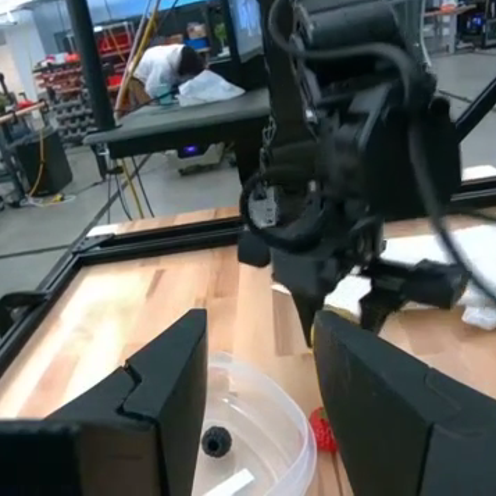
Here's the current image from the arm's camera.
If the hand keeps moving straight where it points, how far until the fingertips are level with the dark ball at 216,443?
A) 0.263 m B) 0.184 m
B
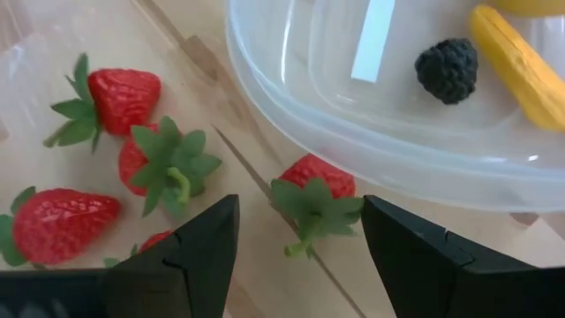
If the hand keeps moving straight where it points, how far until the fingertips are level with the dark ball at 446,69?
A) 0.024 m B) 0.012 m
A
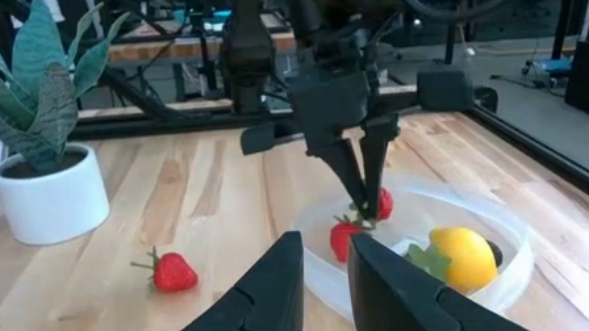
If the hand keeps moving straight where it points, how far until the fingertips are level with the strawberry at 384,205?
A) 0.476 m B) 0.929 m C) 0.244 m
C
